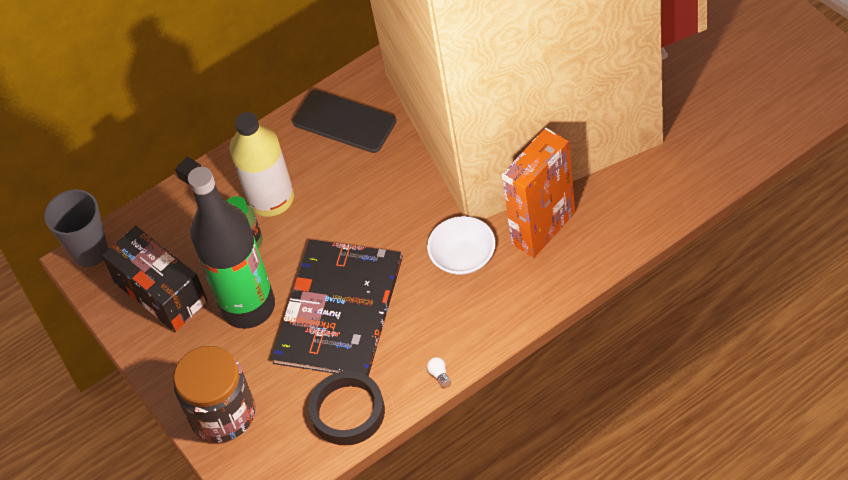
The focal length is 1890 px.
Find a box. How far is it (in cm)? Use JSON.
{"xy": [155, 278], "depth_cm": 251.4}
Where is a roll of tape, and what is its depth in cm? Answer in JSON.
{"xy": [339, 383], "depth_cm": 246.2}
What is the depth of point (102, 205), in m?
3.134
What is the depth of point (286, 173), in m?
2.601
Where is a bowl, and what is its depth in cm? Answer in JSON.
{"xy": [461, 245], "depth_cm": 256.8}
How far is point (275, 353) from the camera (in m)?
2.498
